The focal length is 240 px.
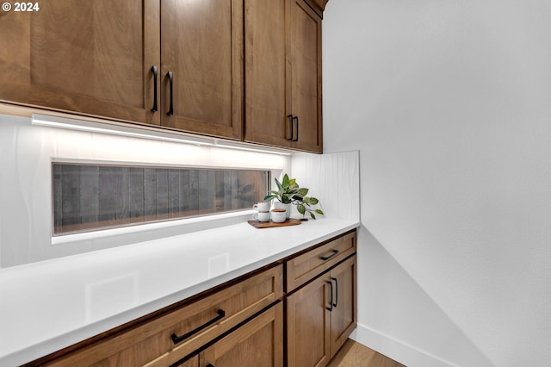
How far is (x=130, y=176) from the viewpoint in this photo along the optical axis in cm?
121

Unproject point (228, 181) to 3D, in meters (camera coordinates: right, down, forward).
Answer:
(-0.33, -0.02, 1.69)

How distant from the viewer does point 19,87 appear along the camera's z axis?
2.19 feet

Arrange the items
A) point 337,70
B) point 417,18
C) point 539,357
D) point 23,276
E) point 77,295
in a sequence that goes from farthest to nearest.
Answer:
1. point 337,70
2. point 417,18
3. point 539,357
4. point 23,276
5. point 77,295

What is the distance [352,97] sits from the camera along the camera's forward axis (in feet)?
5.81

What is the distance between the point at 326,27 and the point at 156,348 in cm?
222

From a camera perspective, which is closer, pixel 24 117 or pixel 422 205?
pixel 24 117

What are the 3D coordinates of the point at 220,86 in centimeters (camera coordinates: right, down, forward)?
(-27, -48, 118)

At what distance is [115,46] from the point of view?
847mm

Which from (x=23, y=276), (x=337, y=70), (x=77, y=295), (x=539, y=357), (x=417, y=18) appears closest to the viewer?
(x=77, y=295)

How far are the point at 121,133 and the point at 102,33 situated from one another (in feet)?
1.29

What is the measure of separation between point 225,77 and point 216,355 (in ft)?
3.86

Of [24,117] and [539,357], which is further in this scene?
[539,357]

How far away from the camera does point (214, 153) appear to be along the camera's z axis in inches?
60.4

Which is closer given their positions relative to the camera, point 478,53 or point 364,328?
point 478,53

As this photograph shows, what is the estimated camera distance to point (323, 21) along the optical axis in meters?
1.91

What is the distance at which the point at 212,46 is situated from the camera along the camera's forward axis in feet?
3.76

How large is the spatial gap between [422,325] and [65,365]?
5.64 ft

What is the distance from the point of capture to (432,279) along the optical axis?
142 centimetres

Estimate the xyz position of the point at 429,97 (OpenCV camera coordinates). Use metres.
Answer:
(0.93, -0.52, 1.45)

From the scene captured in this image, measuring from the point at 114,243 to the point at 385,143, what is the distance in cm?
166

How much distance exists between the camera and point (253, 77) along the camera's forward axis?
4.40 feet

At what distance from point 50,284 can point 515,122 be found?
203 cm
